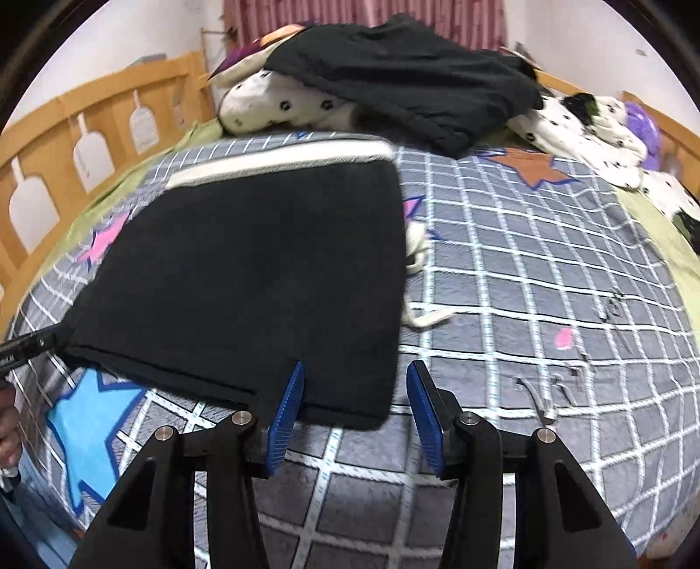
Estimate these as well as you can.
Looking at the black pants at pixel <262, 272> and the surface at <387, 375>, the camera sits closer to the surface at <387, 375>.
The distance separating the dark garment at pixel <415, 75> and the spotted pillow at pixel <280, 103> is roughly 0.30 m.
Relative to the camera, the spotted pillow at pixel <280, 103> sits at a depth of 0.47 m.
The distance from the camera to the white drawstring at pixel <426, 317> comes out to 0.17 m.
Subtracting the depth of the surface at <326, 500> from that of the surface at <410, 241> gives 0.09 m.
